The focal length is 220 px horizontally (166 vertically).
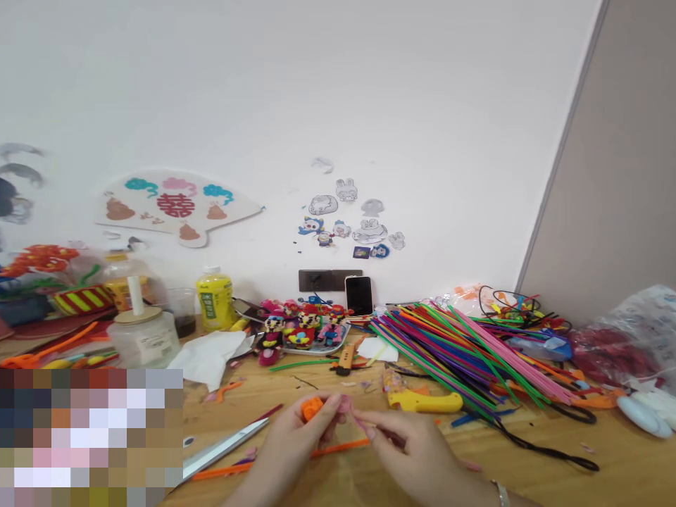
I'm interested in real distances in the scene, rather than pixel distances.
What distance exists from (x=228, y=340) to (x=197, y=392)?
4.75 inches

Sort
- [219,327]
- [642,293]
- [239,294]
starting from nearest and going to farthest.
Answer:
[642,293] → [219,327] → [239,294]

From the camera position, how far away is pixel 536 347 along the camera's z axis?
396 mm

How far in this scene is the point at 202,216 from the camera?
1.987 feet

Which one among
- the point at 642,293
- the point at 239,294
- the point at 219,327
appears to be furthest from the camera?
the point at 239,294

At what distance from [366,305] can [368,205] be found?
0.401m

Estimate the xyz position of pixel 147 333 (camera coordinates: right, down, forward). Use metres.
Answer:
(-0.312, 0.181, 0.470)

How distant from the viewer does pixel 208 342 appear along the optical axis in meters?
0.534

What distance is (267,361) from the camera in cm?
46.7

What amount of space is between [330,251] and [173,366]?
41.3 centimetres

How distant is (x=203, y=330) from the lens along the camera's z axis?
0.621 metres

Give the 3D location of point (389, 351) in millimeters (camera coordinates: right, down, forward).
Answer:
(110, 273, 460)

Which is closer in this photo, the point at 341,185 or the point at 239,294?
the point at 341,185

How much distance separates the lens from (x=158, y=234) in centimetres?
63.1

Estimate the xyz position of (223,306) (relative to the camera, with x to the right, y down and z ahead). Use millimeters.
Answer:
(-254, 163, 598)

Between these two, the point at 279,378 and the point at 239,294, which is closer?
the point at 279,378

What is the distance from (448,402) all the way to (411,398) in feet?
0.185

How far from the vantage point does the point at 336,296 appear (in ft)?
2.115

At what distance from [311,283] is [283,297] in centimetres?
10.1

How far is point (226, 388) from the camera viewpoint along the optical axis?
1.390ft

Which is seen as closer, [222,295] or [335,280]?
[222,295]

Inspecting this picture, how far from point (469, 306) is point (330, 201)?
54.0cm

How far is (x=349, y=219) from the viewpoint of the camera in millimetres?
590
